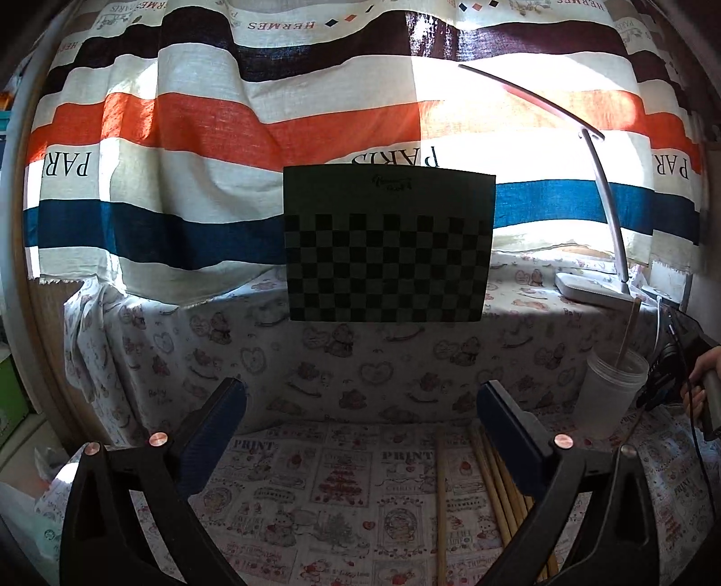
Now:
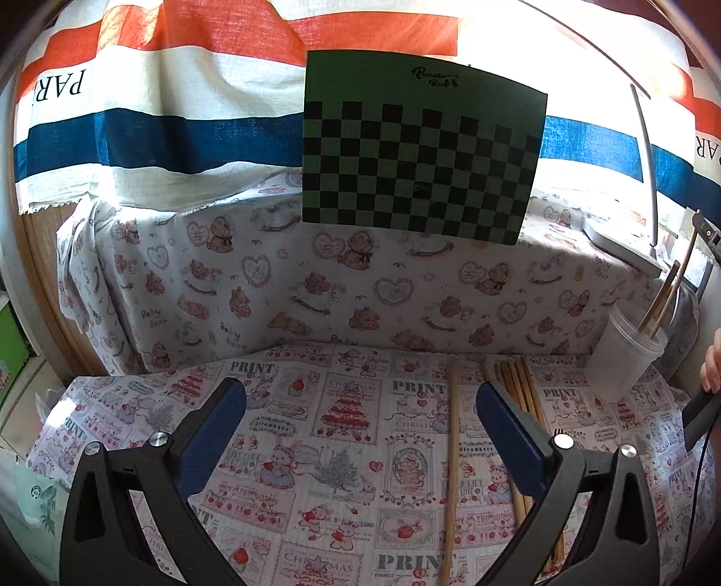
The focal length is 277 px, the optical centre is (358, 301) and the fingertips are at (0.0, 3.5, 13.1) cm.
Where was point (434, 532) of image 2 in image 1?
[427, 577]
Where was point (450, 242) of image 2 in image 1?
[421, 326]
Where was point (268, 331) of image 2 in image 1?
[267, 413]
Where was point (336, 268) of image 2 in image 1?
[324, 357]
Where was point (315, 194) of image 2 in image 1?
[299, 297]
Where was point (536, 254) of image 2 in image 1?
[503, 322]
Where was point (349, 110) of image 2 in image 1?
[321, 222]
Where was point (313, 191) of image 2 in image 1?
[297, 294]
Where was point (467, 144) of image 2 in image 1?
[425, 240]
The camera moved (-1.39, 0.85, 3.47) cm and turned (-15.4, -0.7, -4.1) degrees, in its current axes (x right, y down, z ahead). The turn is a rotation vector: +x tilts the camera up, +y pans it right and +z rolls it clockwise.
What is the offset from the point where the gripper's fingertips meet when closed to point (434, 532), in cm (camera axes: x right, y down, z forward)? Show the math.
Same point in image 1: (427, 577)
Lens distortion: too large to triangulate
Depth by eye ≈ 13.8 cm
Right of the camera ≈ 5.3 cm
Down from the camera ≈ 16.2 cm
Offset = (right, down, depth) - fingertips = (5.3, 16.2, 13.8) - (0.0, 3.5, 13.1) = (5.3, 12.7, 0.7) cm
Would closing now pinch that exact spot? no
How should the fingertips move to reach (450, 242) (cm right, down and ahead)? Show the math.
Same point in image 1: (421, 326)
Lens distortion: too large to triangulate
Depth by eye ≈ 22.5 cm
Right of the camera ≈ 7.9 cm
Down from the camera ≈ -5.0 cm
Offset = (right, down, depth) - fingertips = (7.9, -5.0, 22.5) - (0.0, 3.5, 13.1) = (7.9, -8.5, 9.4) cm
Would closing now pinch that exact spot? no
